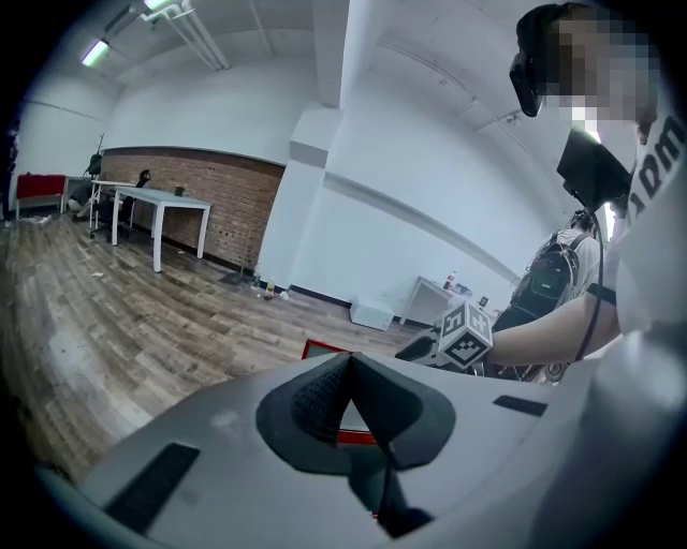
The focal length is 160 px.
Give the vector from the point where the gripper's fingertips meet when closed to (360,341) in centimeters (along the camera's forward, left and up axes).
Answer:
(142.3, -11.6, -61.1)

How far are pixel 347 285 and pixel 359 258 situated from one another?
378 mm

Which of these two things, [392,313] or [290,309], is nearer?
[290,309]

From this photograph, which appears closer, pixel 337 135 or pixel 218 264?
pixel 337 135

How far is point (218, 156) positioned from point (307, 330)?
2.398 metres

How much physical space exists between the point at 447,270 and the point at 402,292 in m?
0.757

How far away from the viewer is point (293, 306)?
1705mm

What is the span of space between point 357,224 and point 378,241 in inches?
12.97

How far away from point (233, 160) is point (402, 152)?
2049 millimetres

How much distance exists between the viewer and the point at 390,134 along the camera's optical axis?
151.7 cm

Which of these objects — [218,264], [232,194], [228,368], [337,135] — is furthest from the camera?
[218,264]

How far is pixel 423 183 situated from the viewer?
5.589 ft

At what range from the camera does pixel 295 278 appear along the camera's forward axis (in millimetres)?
2002

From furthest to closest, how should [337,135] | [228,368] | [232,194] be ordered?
[232,194]
[337,135]
[228,368]

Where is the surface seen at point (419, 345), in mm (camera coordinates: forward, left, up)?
(326, -158, -158)

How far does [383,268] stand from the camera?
2067 millimetres

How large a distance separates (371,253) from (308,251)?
77.9cm

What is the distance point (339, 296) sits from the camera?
211.4 centimetres

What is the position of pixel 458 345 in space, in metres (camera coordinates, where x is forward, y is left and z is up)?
(0.213, -0.173, -0.111)

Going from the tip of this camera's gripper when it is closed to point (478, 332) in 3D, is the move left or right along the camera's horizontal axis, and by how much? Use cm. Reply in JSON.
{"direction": "right", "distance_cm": 19.0}

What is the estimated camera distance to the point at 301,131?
1266 mm

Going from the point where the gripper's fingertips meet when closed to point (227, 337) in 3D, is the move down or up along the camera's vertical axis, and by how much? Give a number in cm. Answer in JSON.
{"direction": "down", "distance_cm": 38.5}

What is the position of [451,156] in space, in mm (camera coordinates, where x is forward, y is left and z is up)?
(1618, -1343, 1539)

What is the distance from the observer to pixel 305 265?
77.52 inches

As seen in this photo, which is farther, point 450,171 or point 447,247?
point 447,247

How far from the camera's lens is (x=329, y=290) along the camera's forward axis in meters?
2.077

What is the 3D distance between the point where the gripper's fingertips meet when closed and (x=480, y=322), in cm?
23.8
